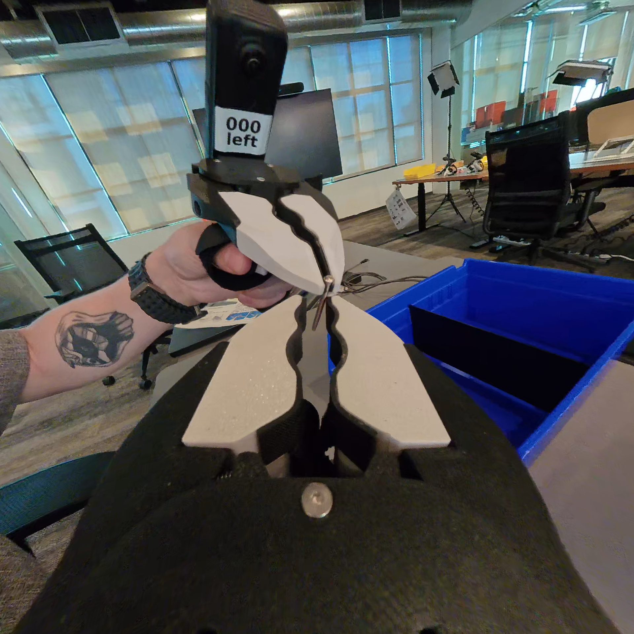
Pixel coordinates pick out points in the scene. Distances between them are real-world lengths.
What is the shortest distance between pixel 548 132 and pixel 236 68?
1.944 meters

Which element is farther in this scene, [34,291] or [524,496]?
[34,291]

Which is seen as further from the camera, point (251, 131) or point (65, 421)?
point (65, 421)

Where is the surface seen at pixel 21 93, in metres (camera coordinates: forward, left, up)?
(3.291, 3.659, 2.764)

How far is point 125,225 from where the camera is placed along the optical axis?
13.694 ft

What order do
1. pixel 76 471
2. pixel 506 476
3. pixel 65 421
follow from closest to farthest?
pixel 506 476 < pixel 76 471 < pixel 65 421

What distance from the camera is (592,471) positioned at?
0.231 meters

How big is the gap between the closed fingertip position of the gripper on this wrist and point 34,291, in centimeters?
510.0

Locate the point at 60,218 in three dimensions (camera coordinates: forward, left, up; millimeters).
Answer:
(3812, 3675, 1408)

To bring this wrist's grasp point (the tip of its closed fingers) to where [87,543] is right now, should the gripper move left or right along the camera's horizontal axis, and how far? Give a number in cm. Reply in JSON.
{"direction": "left", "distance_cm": 4.1}

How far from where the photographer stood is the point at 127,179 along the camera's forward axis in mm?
3988

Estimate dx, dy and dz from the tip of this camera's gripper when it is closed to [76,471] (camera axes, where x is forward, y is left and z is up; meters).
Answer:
(0.215, 0.326, -0.217)

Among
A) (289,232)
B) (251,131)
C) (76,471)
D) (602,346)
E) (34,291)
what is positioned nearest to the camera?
(289,232)

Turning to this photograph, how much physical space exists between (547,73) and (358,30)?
3890 mm

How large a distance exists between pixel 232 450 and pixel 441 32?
23.601 ft

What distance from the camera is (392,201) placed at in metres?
3.510

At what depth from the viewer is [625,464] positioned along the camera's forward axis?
231mm

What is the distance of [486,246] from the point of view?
8.727 ft

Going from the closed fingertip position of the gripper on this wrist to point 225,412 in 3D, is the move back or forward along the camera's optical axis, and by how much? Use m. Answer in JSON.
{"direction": "back", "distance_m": 0.074}

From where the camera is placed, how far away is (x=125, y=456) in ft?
0.198

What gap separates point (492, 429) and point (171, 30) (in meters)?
4.820

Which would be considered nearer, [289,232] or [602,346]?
[289,232]

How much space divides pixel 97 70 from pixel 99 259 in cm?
349.9

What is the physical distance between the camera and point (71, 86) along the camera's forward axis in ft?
11.319

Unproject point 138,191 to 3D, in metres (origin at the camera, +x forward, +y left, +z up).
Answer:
(4.093, 2.746, 1.928)

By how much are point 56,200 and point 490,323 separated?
542.5cm

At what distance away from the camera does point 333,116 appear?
11.060 ft
